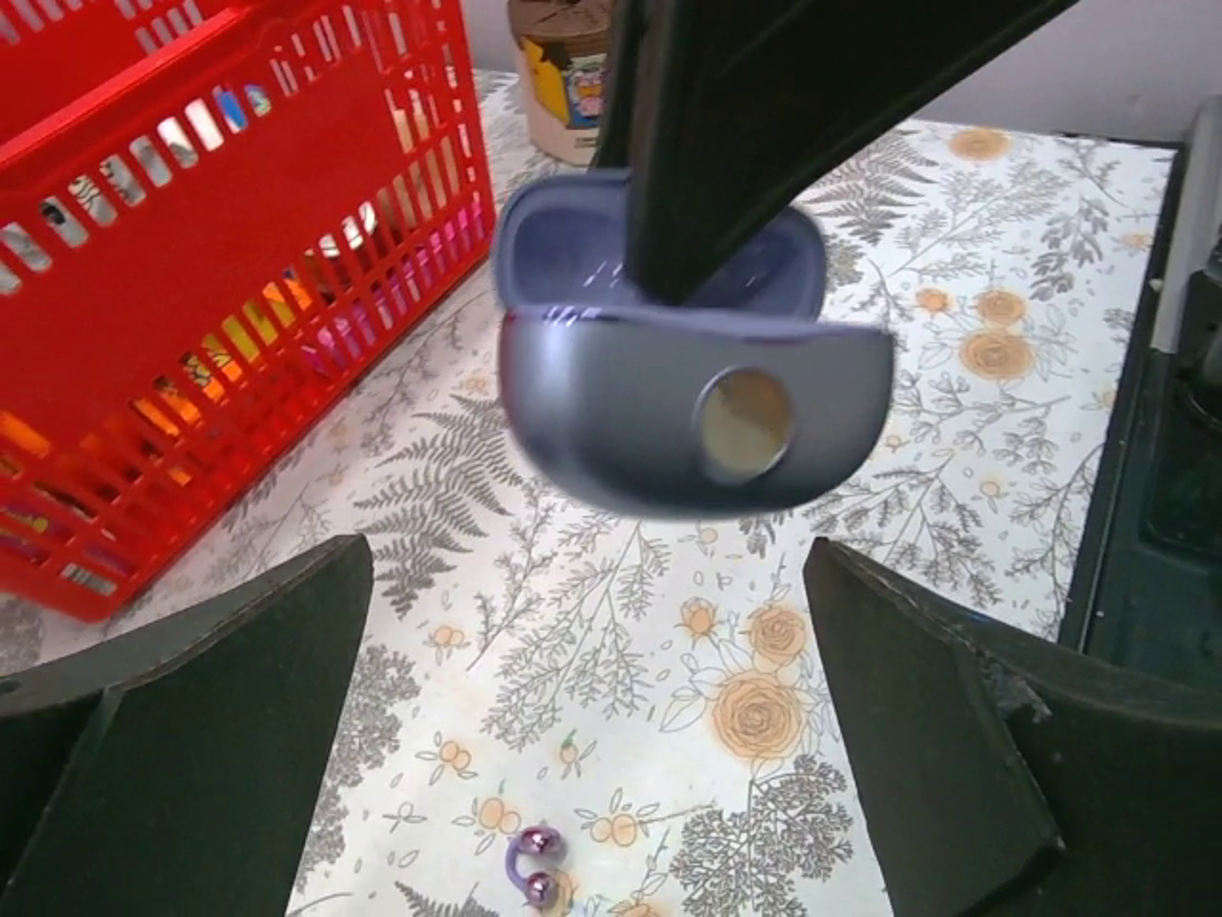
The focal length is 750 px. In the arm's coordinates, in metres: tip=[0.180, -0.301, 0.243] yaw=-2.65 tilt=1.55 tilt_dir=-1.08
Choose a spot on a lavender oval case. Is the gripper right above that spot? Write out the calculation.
Lavender oval case: pixel (617, 381)
Going straight down, the gripper lands at: (589, 555)
Offset right in the image ≈ 0.013 m
Offset up in the image ≈ -0.009 m, ignoring height (the point only appears above the landing spot because of the viewpoint)
Image right, in the arm's axes = (cos(yaw), sin(yaw)) = (cos(-2.65), sin(-2.65)) = (-0.882, -0.472)
Image up, in the arm's axes = (-sin(yaw), cos(yaw)) = (0.472, -0.882)
Move = offset right · image right + offset up · image up = 0.013 · (-0.882, -0.472) + (-0.009) · (0.472, -0.882) = (-0.016, 0.002) m
New position = tip + move = (0.180, -0.301) + (-0.016, 0.002) = (0.164, -0.299) m
Distance to move = √((-0.016)² + 0.002²) = 0.016 m
Lined up (within 0.02 m)? 0.016 < 0.02, so yes
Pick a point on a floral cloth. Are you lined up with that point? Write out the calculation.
Floral cloth: pixel (600, 677)
Going straight down, the gripper lands at: (589, 555)
Offset right in the image ≈ -0.031 m
Offset up in the image ≈ 0.069 m, ignoring height (the point only appears below the landing spot because of the viewpoint)
Image right, in the arm's axes = (cos(yaw), sin(yaw)) = (cos(-2.65), sin(-2.65)) = (-0.882, -0.472)
Image up, in the arm's axes = (-sin(yaw), cos(yaw)) = (0.472, -0.882)
Move = offset right · image right + offset up · image up = -0.031 · (-0.882, -0.472) + 0.069 · (0.472, -0.882) = (0.060, -0.046) m
New position = tip + move = (0.180, -0.301) + (0.060, -0.046) = (0.240, -0.347) m
Distance to move = √(0.060² + (-0.046)²) = 0.076 m
Lined up (within 0.02 m)? 0.076 ≥ 0.02, so no
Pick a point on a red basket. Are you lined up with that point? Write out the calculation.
Red basket: pixel (249, 190)
Going straight down, the gripper lands at: (589, 555)
Offset right in the image ≈ -0.188 m
Offset up in the image ≈ 0.267 m
Image right, in the arm's axes = (cos(yaw), sin(yaw)) = (cos(-2.65), sin(-2.65)) = (-0.882, -0.472)
Image up, in the arm's axes = (-sin(yaw), cos(yaw)) = (0.472, -0.882)
Move = offset right · image right + offset up · image up = -0.188 · (-0.882, -0.472) + 0.267 · (0.472, -0.882) = (0.292, -0.147) m
New position = tip + move = (0.180, -0.301) + (0.292, -0.147) = (0.472, -0.448) m
Distance to move = √(0.292² + (-0.147)²) = 0.327 m
Lined up (within 0.02 m)? 0.327 ≥ 0.02, so no
